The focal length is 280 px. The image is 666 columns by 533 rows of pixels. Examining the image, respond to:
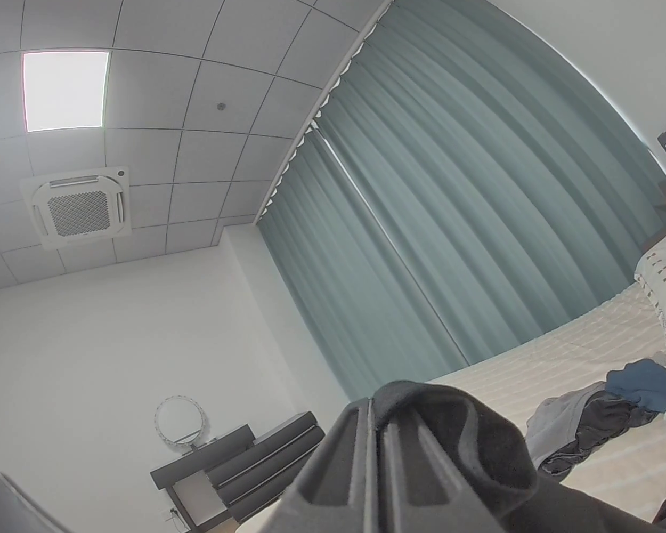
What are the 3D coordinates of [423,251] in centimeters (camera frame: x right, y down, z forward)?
(64.7, -10.4, 190.8)

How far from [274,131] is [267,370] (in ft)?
8.320

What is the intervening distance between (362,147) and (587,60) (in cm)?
166.6

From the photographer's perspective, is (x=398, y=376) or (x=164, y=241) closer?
(x=398, y=376)

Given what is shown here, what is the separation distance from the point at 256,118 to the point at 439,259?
192.3 cm

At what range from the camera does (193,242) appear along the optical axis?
3.289 m

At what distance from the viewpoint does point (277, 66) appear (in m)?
1.844

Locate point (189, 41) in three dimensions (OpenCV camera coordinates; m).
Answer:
(-0.966, -1.405, 1.355)

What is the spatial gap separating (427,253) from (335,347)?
152.3 cm

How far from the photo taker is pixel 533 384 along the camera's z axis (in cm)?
80.0

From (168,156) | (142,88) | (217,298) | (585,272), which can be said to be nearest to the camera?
(585,272)

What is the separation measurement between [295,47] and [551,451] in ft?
8.437

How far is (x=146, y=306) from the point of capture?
2778 mm

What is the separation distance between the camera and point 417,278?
78.20 inches

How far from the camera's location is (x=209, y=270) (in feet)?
11.079

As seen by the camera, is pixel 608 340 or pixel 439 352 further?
pixel 439 352

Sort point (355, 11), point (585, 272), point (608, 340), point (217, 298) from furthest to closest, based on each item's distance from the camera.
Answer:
point (217, 298), point (355, 11), point (585, 272), point (608, 340)

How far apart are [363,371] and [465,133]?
7.459 feet

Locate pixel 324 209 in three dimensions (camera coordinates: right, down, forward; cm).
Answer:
(-8.3, -53.4, 258.5)

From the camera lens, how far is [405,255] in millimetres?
2029

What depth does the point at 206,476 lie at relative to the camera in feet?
6.543

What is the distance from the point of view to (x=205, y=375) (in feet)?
8.921

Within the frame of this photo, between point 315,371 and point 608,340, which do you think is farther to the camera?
point 315,371
